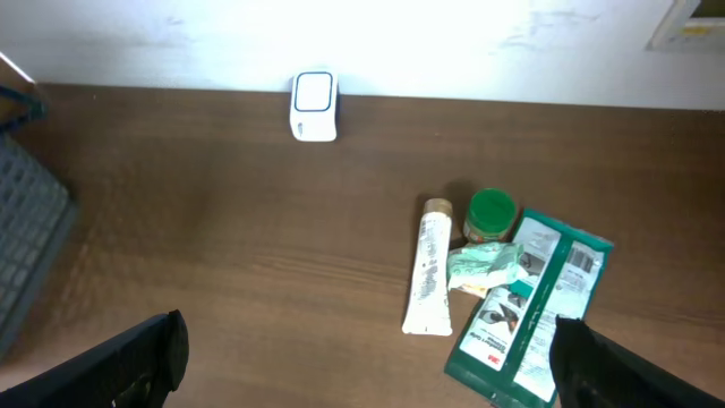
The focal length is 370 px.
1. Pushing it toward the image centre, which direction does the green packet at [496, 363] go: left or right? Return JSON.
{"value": "left"}
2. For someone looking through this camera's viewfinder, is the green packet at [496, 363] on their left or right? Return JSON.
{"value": "right"}
